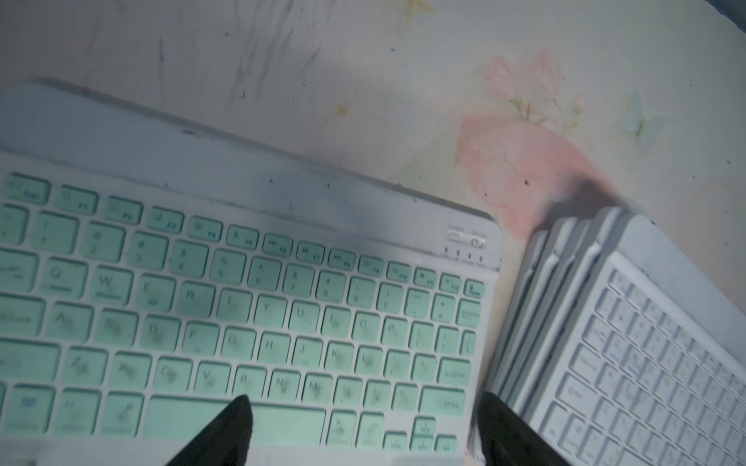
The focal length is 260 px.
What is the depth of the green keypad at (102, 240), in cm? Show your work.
True size ≈ 1.5 cm
Edges: (98, 259), (106, 225)
Apparent size = √((106 - 98)² + (259 - 225)²) = 35 px
Depth = focal length · true size / apparent size = 260 · 1.5 / 35 = 11.1 cm
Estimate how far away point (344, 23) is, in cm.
14.2
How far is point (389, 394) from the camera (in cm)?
14.8
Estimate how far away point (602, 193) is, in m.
0.187
